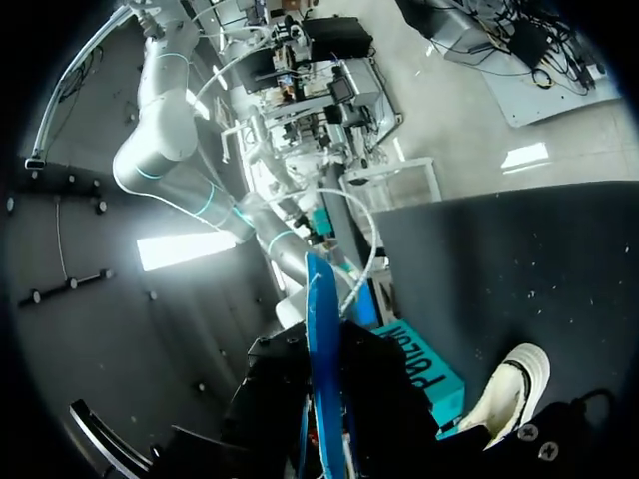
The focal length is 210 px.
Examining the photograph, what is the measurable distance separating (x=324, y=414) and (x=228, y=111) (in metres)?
5.72

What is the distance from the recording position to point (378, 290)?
138.2cm

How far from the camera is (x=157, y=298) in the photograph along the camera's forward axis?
79.30 inches

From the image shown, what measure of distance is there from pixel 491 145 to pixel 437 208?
82.1 centimetres

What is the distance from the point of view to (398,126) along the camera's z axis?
148.1cm

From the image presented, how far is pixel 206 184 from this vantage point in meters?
0.41

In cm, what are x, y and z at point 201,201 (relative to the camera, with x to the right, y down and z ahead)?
(-28.3, -10.1, 41.6)

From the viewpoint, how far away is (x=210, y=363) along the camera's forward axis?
2626 mm

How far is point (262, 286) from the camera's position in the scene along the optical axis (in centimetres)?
497.9

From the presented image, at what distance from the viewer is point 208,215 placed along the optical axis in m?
0.46

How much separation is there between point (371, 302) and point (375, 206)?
167.9 cm

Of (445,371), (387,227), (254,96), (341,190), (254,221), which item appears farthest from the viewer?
(254,96)

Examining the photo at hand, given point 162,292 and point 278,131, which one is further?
point 278,131

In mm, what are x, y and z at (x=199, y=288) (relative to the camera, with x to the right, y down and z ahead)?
(-2083, 726, 2993)

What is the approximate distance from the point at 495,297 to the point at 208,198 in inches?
22.85

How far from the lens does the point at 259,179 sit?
4173mm

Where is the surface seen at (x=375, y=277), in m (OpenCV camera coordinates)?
(0.340, 0.221, 1.378)

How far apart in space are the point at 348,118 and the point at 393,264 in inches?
68.82

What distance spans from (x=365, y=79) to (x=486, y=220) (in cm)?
174.4

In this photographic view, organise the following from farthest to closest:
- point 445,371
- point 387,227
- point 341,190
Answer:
point 341,190 → point 387,227 → point 445,371

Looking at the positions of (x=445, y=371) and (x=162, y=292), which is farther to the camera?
(x=162, y=292)

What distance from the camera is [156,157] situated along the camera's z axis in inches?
9.42
